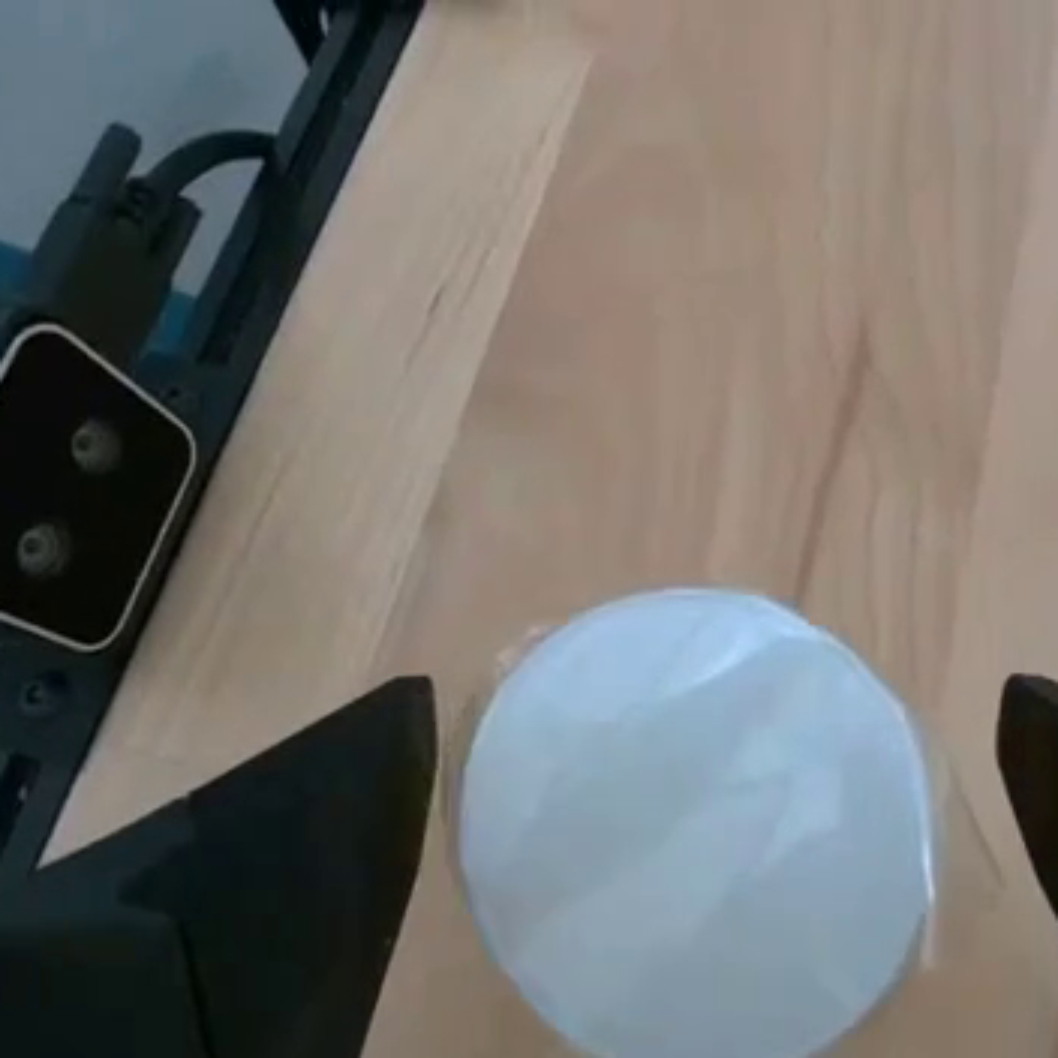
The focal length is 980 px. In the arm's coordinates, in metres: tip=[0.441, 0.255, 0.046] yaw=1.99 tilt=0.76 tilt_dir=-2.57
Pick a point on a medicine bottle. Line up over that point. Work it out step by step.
Medicine bottle: at (701, 788)
Where the gripper would land: (716, 707)
Offset right in the image ≈ -0.001 m
Offset up in the image ≈ -0.010 m
Image right, in the arm's axes = (cos(yaw), sin(yaw)) = (cos(1.99), sin(1.99)) = (-0.407, 0.913)
Image up, in the arm's axes = (-sin(yaw), cos(yaw)) = (-0.913, -0.407)
Move = offset right × image right + offset up × image up = -0.001 × (-0.407, 0.913) + (-0.010) × (-0.913, -0.407) = (0.010, 0.003) m
Target = tip + move = (0.441, 0.255) + (0.010, 0.003) = (0.451, 0.258) m
Distance to move = √(0.010² + 0.003²) = 0.010 m
Lined up already (within 0.02 m)? 0.010 < 0.02, so yes
